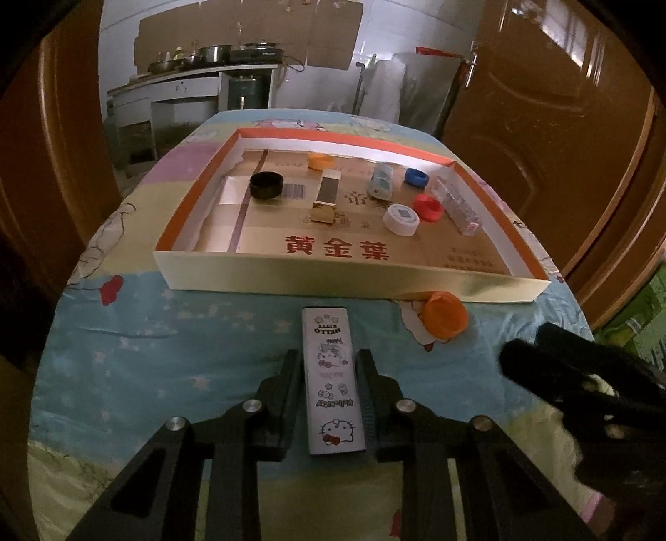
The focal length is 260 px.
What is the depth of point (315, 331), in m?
0.13
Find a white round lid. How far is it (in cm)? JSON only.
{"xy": [401, 220], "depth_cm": 19.8}
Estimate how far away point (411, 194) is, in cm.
25.8
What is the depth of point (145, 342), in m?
0.11
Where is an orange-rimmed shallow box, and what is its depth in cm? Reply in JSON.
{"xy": [225, 239], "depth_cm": 17.2}
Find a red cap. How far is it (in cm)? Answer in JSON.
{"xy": [428, 209], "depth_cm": 22.0}
